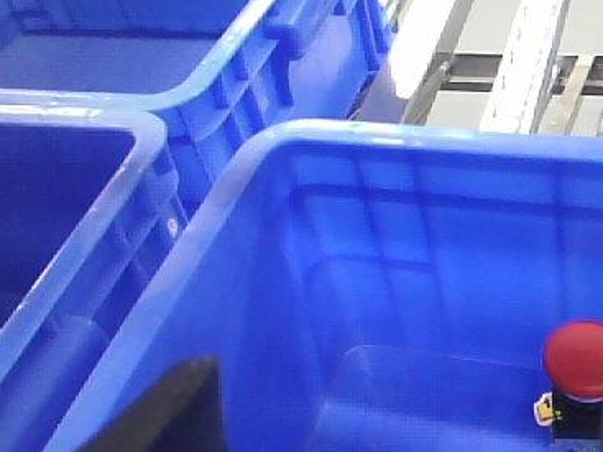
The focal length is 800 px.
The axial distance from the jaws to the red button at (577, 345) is 20.4 cm.
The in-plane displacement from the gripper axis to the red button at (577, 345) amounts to 7.6 cm to the right and 11.6 cm down.
